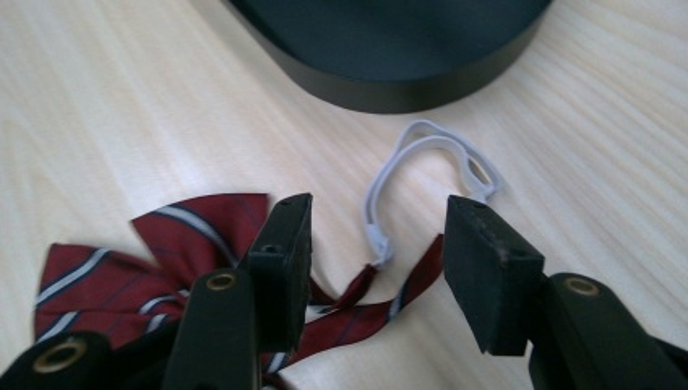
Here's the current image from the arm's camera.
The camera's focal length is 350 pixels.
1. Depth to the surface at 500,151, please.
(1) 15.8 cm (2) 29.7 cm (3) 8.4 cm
1
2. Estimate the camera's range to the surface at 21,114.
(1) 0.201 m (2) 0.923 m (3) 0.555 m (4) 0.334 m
1
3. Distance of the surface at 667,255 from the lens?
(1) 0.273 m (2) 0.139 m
2
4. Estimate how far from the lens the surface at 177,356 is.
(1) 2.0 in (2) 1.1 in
1
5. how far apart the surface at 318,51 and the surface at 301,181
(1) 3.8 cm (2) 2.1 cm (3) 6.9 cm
3
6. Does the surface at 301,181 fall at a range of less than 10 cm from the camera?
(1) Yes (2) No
2
